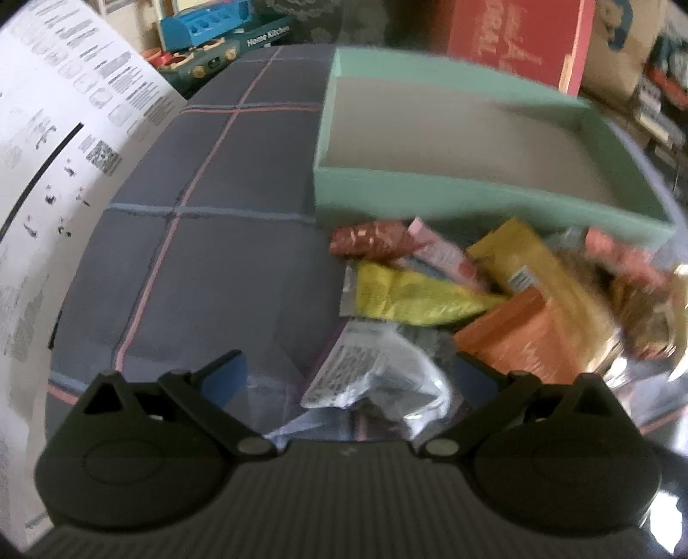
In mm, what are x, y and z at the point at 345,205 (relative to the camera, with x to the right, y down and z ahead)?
(-1, -49, 219)

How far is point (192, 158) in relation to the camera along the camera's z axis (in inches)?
11.00

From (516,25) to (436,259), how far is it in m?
0.606

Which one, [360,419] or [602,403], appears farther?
[360,419]

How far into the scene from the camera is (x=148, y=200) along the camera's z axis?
249 millimetres

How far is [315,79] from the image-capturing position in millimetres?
369

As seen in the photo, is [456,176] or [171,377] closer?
[171,377]

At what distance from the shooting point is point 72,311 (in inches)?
7.41

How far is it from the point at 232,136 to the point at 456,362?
0.300 m

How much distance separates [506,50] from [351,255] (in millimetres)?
611

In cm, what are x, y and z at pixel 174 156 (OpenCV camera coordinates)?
(-17.9, -12.4, 28.1)

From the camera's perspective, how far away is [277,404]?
0.172m

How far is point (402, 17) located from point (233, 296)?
872mm

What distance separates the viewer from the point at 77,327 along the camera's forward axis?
0.182 m

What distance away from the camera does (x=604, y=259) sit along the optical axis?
17.8 cm

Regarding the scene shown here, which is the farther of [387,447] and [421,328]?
[421,328]

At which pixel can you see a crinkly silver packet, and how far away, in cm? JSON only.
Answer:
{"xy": [379, 379], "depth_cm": 15.7}

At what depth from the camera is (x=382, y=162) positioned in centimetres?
27.7
